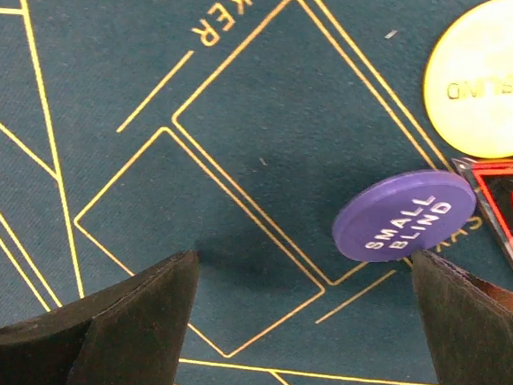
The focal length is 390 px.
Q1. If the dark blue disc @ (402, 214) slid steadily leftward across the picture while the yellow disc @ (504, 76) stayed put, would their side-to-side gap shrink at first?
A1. no

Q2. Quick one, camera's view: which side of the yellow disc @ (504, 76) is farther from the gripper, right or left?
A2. right

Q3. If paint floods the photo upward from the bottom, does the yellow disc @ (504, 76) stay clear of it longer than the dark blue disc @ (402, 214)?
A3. yes

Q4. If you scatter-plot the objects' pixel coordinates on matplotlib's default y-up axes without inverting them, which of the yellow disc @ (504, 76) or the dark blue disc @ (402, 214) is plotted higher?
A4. the dark blue disc

